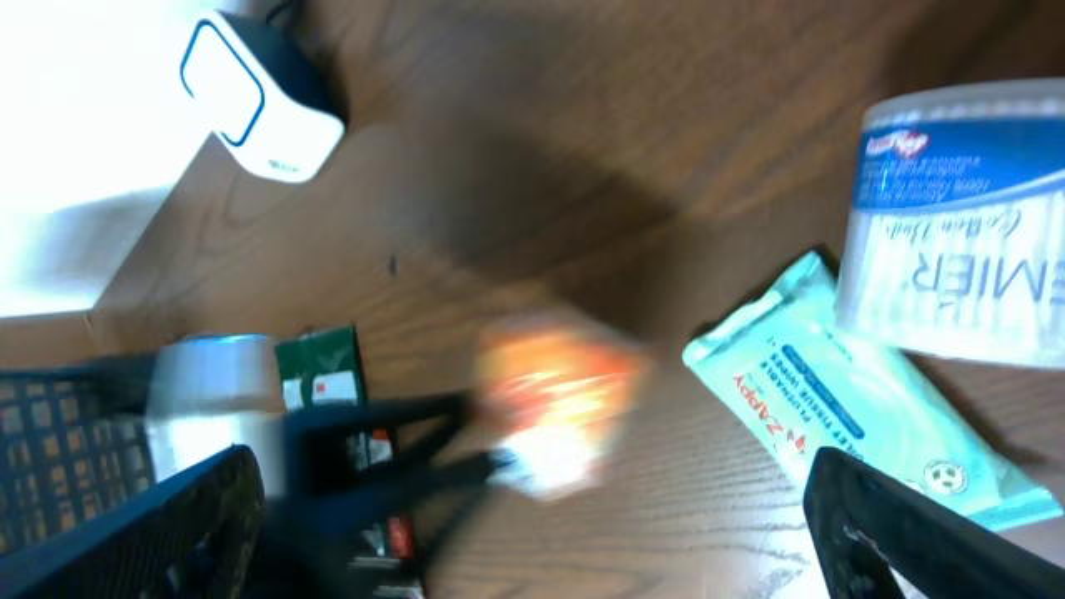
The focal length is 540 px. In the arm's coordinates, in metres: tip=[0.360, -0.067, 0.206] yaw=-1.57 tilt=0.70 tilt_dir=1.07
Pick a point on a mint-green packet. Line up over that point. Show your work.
Mint-green packet: at (822, 390)
Where the gripper would land: (782, 334)
Gap right in the picture ≈ 0.019 m
Gap up in the picture ≈ -0.023 m
Picture right, in the arm's axes = (cos(yaw), sin(yaw)) = (cos(-1.57), sin(-1.57)) = (0.001, -1.000)
Picture up, in the arm's axes = (-sin(yaw), cos(yaw)) = (1.000, 0.001)
Move = gap right * picture right + gap up * picture up = 0.019 * (0.001, -1.000) + (-0.023) * (1.000, 0.001) = (-0.023, -0.019) m
Target = tip + move = (0.360, -0.067) + (-0.023, -0.019) = (0.337, -0.086) m
Length of the move = sqrt((-0.023)^2 + (-0.019)^2) = 0.030 m
Lined up before the move (within 0.02 m)? 0.030 >= 0.02, so no
